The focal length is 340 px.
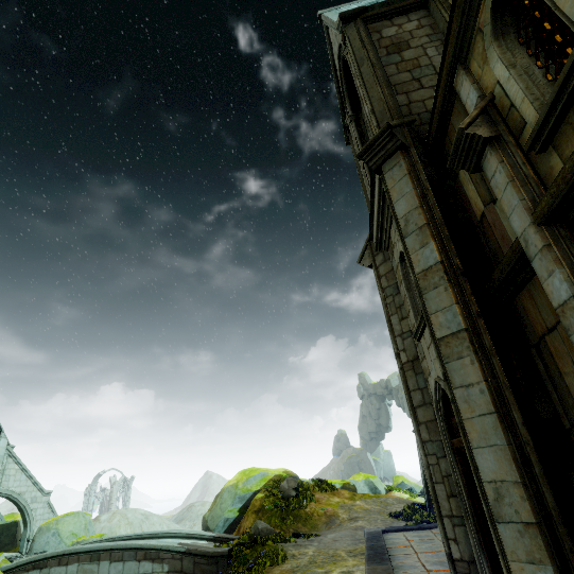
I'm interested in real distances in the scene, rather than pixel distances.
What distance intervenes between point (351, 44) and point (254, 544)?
1916 cm

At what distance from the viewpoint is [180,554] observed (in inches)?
564

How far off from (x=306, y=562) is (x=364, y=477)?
20.0 m

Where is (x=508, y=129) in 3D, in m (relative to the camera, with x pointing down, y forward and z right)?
(-2.14, 4.77, 3.03)

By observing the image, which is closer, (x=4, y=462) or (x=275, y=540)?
(x=275, y=540)

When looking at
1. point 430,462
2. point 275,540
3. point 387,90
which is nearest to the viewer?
point 430,462

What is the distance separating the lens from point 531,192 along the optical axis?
4272 mm

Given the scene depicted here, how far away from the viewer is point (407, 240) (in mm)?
6306

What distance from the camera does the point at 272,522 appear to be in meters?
17.1

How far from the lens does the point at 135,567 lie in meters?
14.5

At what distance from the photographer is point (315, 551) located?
41.6ft

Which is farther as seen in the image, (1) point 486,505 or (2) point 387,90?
(2) point 387,90

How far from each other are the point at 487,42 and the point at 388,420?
253 ft

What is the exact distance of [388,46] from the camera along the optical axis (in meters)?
9.49

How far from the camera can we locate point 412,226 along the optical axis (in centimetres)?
629

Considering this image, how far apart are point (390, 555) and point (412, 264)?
9.92 metres

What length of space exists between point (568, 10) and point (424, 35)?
719 centimetres

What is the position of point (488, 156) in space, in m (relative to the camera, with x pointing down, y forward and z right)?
(-1.83, 4.89, 2.84)

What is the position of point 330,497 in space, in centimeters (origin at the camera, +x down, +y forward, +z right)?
(1319, 2084, 274)

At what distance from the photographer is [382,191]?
8.26 m

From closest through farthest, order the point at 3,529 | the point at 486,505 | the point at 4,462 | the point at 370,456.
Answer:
the point at 486,505
the point at 4,462
the point at 3,529
the point at 370,456

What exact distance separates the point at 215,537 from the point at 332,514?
6.30m
